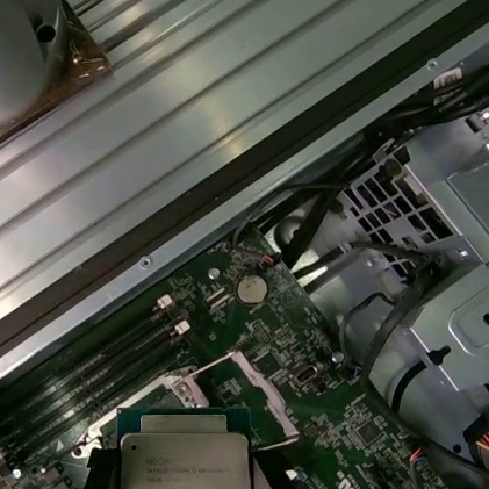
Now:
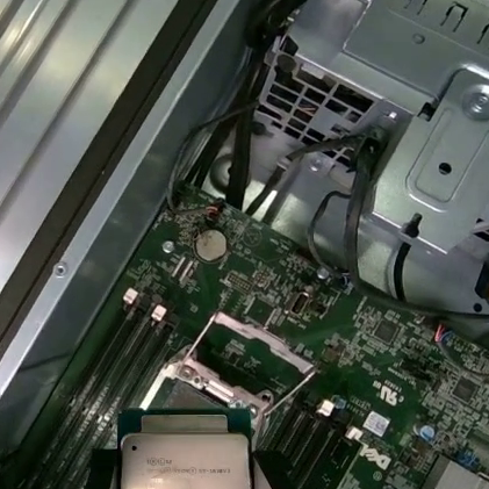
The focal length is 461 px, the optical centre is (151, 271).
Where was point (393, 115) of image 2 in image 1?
[464, 253]
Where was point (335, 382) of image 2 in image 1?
[305, 456]
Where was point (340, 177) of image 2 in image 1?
[389, 281]
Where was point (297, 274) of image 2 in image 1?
[315, 348]
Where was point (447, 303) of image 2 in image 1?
[432, 432]
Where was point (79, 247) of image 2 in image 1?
[169, 251]
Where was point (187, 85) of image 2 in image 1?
[316, 159]
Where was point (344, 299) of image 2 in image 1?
[345, 387]
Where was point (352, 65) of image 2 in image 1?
[449, 196]
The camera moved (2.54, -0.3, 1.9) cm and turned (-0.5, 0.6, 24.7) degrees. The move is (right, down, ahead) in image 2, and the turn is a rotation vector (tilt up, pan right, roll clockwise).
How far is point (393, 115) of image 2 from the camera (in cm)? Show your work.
Same point in image 1: (464, 253)
Lens distortion: too large to triangulate
Depth ~ 22.8 cm
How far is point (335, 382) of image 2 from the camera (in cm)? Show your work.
Same point in image 1: (305, 456)
Lens distortion: small
With the camera's turn undone = (305, 456) rotated by (0.5, -0.6, -24.7) degrees = (361, 371)
Parallax in x = 361 - 335 = 26 px
Pixels from centre = 361 - 151 = 210 px
Depth = (focal length * move right - pixels from centre * move ahead) / parallax = (461 * 2.54 - 210 * 1.9) / 26 = (1170.94 - 399) / 26 = 771.94 / 26 = 29.7 cm
